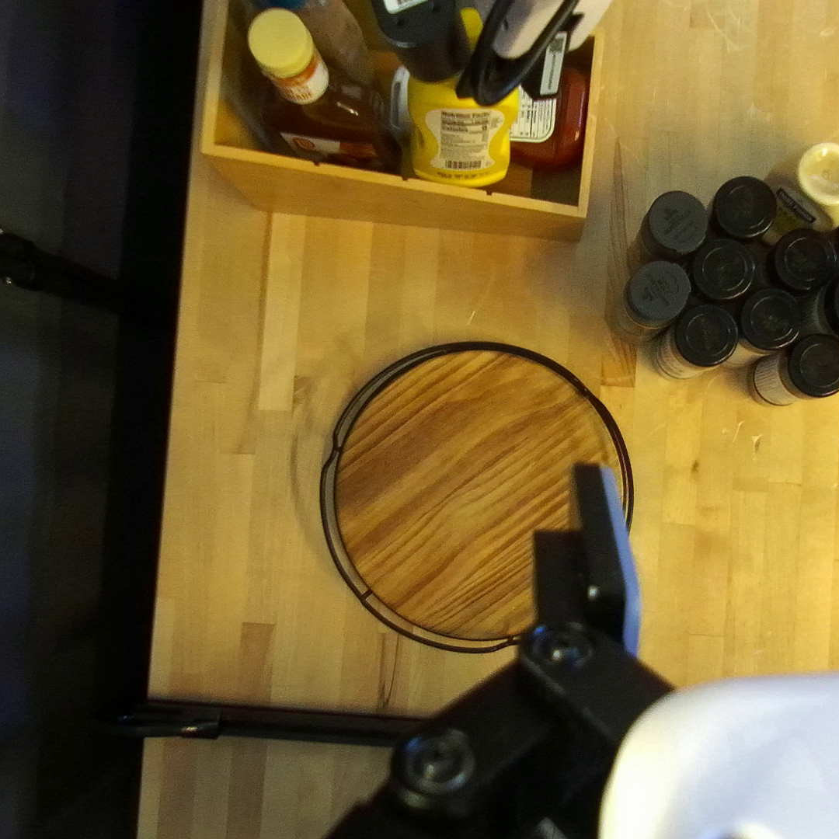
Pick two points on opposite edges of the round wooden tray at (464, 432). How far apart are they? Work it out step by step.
Real size ≈ 24.5 cm
Edges: (359, 598), (570, 373)
Size in the image = √((570 - 359)² + (598 - 373)²) = 308 px
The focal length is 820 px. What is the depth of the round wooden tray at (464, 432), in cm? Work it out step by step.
Distance = focal length × real size / size in the image = 820 × 24.5 / 308 = 65.2 cm
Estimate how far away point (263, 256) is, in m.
0.681
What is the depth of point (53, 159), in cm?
76.0
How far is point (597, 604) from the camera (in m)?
0.111
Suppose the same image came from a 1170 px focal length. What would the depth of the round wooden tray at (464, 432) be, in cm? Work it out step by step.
Distance = focal length × real size / size in the image = 1170 × 24.5 / 308 = 93.1 cm
